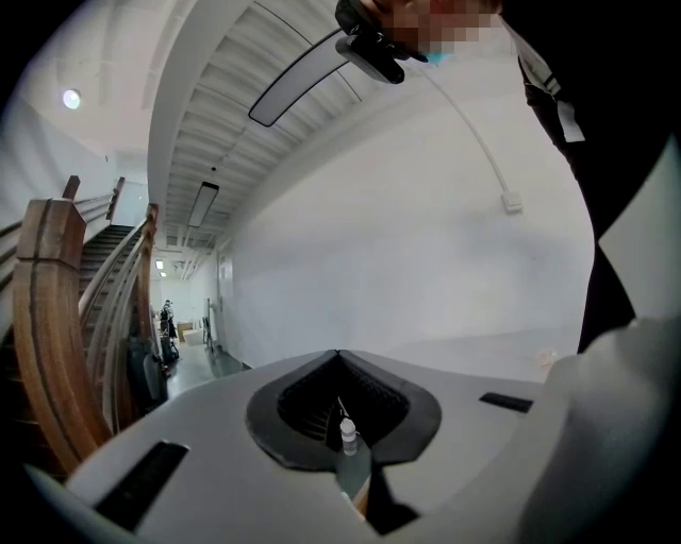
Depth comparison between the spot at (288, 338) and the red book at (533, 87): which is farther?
no red book in this image
how far apart the spot at (435, 233) and the spot at (472, 346)
(in centimetres)
56.4 cm
Using depth, how far is the white wall at (404, 245) from the spot at (262, 131)? (in centimetres)
158.0 cm
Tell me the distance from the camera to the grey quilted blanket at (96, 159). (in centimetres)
not in this picture
Need depth of the spot at (220, 344) from the camera. (in centimetres)
278.8 cm
